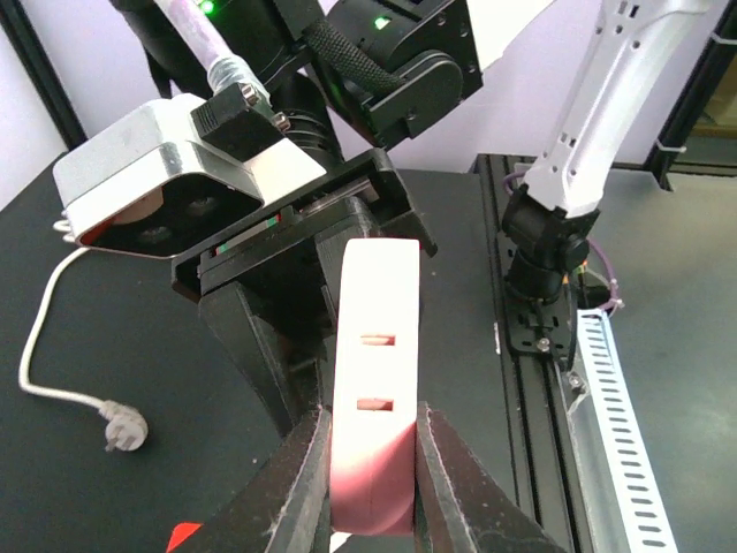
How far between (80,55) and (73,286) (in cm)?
41.1

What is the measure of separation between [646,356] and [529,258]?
0.174 metres

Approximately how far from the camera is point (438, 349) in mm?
508

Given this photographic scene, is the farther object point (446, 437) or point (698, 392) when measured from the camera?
point (698, 392)

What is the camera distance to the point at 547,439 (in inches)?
17.27

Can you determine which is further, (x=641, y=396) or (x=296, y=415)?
(x=641, y=396)

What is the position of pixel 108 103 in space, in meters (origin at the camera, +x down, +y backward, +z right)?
(-0.306, -0.773, -0.451)

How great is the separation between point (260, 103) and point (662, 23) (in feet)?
1.114

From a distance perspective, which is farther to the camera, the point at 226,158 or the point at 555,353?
the point at 555,353

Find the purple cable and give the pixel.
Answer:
(194, 40)

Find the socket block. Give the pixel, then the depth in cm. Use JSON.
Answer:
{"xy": [374, 380], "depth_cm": 8.8}

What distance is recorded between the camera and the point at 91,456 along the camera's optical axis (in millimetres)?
419

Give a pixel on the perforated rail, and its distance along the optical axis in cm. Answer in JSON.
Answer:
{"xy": [616, 426], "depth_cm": 44.8}

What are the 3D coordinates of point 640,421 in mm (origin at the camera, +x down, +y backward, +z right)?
(143, -453, 275)

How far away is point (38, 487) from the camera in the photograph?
0.400m

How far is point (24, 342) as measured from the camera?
0.506m

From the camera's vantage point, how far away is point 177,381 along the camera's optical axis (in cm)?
47.5

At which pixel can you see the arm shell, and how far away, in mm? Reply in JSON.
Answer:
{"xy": [605, 104], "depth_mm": 367}

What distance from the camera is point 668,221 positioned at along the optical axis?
668 millimetres

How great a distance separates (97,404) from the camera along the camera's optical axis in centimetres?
43.4
